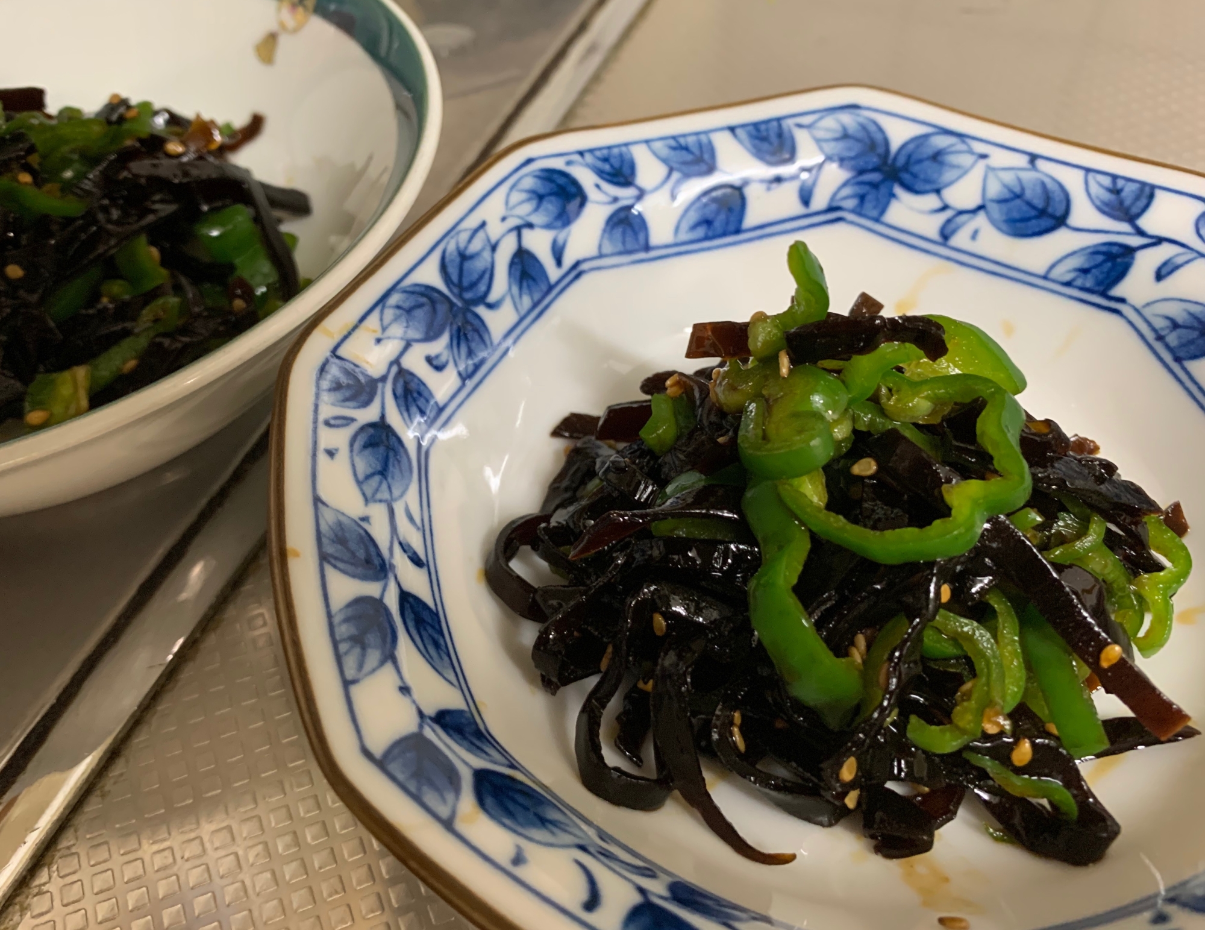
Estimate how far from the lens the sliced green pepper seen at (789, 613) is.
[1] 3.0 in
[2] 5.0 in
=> 2
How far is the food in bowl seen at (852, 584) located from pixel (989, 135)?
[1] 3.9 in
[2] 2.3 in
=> 1
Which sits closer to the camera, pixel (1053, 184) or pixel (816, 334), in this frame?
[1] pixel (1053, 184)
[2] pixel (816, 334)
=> 2
